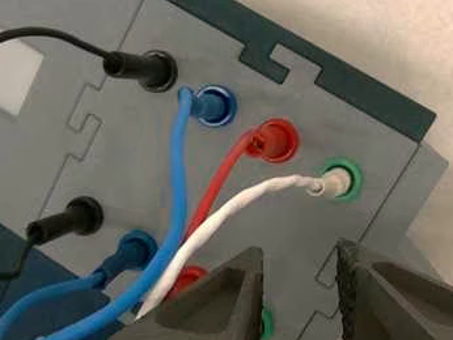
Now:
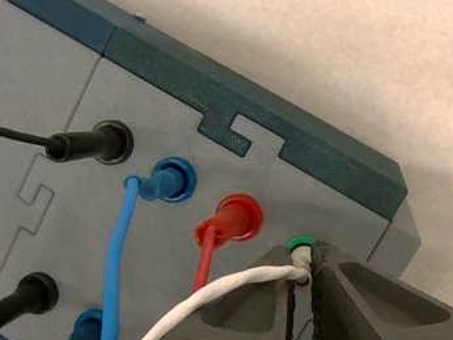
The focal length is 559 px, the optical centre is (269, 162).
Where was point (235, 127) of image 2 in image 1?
[274, 56]
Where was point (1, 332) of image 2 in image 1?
[49, 251]
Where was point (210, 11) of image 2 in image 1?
out of view
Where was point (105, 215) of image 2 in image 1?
[149, 141]
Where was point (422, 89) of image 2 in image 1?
[445, 41]
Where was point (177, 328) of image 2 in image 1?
on the gripper
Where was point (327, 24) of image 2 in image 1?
out of view
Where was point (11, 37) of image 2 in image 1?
out of view
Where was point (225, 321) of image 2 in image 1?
on the gripper
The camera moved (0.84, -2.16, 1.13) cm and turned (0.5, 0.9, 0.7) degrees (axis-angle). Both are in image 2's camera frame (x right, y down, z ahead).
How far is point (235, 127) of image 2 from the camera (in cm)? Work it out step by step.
Same point in image 1: (274, 56)
Lens distortion: small
Without the rotation = (274, 56) rotated by (-0.5, -0.9, -0.7) degrees = (264, 61)
Disparity in y = 61 − 127 = -66 px
Pixels from centre = 61 − 162 = -101 px
Depth = (focal length × move down − pixels from centre × move ahead) ÷ disparity = (559 × (-2.16) − (-101) × 1.13) ÷ (-66) = (-1207.44 − (-114.13)) ÷ (-66) = -1093.31 ÷ (-66) = 16.6 cm
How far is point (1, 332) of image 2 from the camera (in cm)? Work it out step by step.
Same point in image 1: (49, 251)
Lens distortion: small
Without the rotation = (49, 251) rotated by (-0.5, -0.9, -0.7) degrees = (40, 259)
Disparity in y = 259 − 332 = -73 px
Pixels from centre = 259 − 162 = 97 px
Depth = (focal length × move down − pixels from centre × move ahead) ÷ disparity = (559 × (-2.16) − 97 × 1.13) ÷ (-73) = (-1207.44 − 109.61) ÷ (-73) = -1317.05 ÷ (-73) = 18.0 cm
